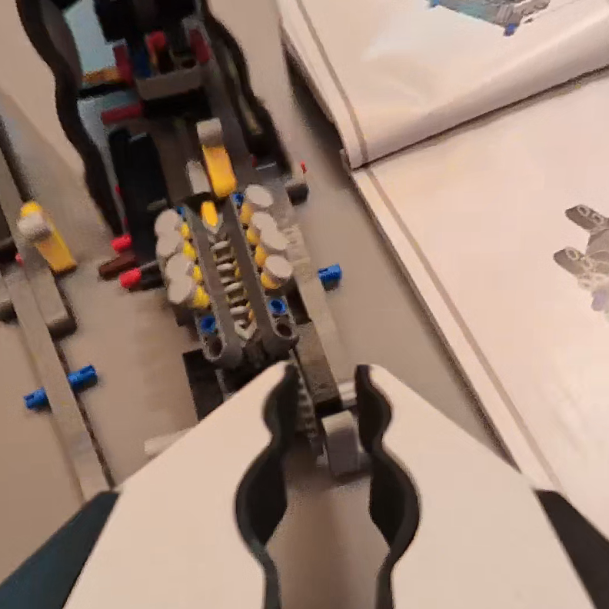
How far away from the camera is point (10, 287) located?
8.80 inches

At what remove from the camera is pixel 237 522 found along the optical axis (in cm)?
8.5

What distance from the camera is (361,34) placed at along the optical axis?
26.1 cm

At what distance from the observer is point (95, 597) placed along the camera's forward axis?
0.073 meters

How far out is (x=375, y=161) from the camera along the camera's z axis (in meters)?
0.237

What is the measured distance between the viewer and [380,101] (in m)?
0.236
